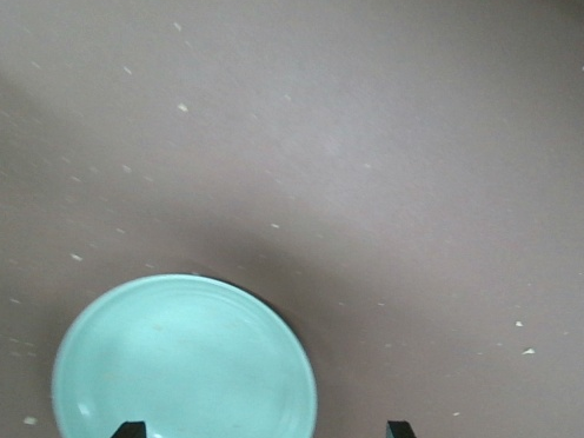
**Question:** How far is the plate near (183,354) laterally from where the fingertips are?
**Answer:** My estimate is 0.079 meters left.

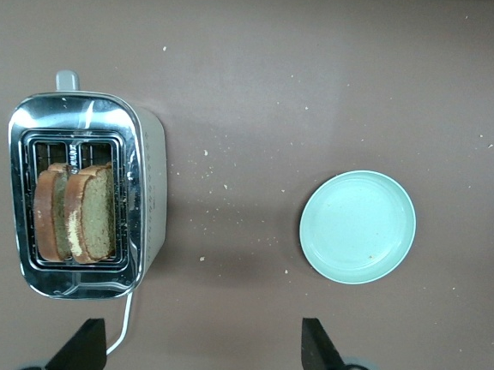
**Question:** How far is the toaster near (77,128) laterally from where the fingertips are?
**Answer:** My estimate is 0.155 meters left.

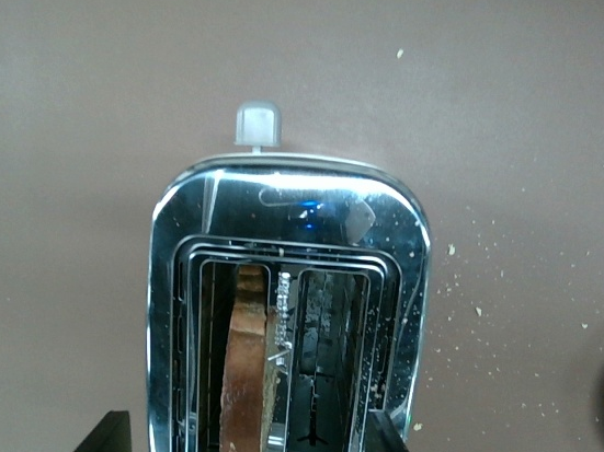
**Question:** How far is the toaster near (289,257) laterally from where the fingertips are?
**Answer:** My estimate is 0.018 meters right.

